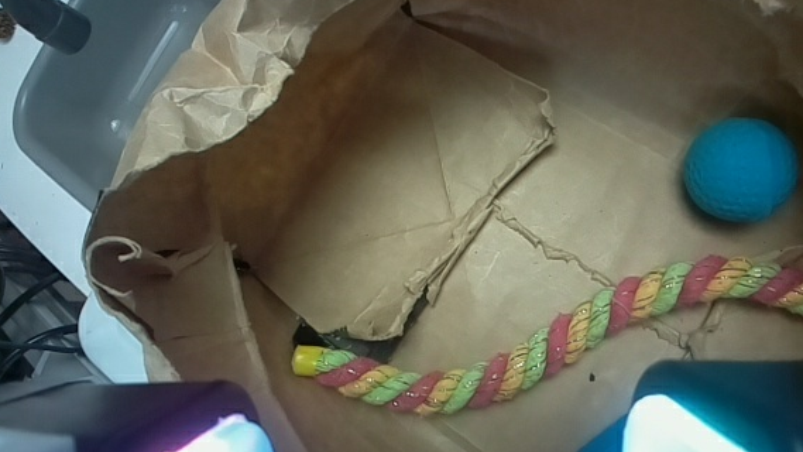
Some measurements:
If the teal ball were pushed sideways toward the image's nearest edge, would it go left or right?

Right.

Which way should the teal ball slide to reach the farther side edge of the photo, left or right?

Left.

